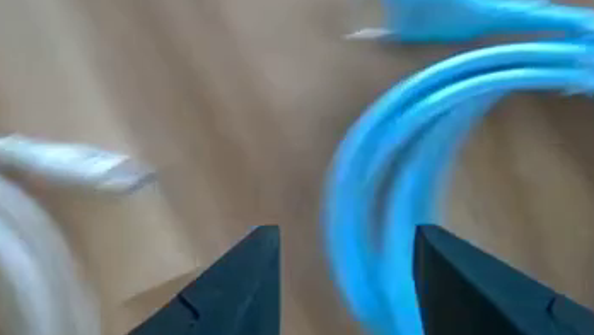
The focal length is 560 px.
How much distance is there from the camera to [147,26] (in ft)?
0.67

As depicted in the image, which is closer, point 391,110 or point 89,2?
point 391,110

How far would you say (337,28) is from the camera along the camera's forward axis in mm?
194

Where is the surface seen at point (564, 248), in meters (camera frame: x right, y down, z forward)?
(0.096, 0.029, 0.197)

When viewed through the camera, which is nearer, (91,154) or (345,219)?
(345,219)

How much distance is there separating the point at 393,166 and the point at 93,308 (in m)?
0.13

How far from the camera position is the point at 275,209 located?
20.8 centimetres

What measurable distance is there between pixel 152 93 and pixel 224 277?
141 millimetres

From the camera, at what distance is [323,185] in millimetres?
204

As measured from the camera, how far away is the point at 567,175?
193mm

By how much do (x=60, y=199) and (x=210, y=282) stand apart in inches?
6.39

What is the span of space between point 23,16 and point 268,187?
0.11 meters

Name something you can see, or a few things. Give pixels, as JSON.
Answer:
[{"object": "blue cable", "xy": [548, 168]}]

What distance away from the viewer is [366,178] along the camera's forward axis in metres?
0.19

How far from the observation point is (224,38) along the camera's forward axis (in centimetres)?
20.0

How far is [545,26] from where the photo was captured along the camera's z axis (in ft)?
0.56

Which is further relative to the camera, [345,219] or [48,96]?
[48,96]

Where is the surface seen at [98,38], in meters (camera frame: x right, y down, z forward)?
(-0.075, -0.048, 0.206)
